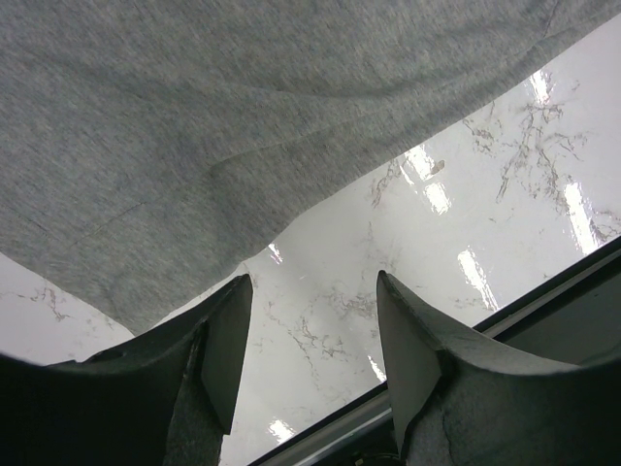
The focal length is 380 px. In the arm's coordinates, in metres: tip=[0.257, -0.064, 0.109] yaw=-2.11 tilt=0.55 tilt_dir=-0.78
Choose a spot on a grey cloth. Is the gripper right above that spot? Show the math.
Grey cloth: pixel (195, 125)
Where the gripper would land: (290, 211)
Gap right in the picture ~ -0.052 m
Gap up in the picture ~ 0.054 m
Picture right, in the arm's axes = (cos(yaw), sin(yaw)) = (cos(-2.11), sin(-2.11)) = (-0.513, -0.858)
Picture up, in the arm's axes = (-sin(yaw), cos(yaw)) = (0.858, -0.513)
Move = gap right * picture right + gap up * picture up = -0.052 * (-0.513, -0.858) + 0.054 * (0.858, -0.513) = (0.073, 0.017) m
Goal = tip + move = (0.257, -0.064) + (0.073, 0.017) = (0.330, -0.047) m
Length of the move = sqrt(0.073**2 + 0.017**2) = 0.075 m
Lined up (within 0.02 m)? 0.075 >= 0.02, so no
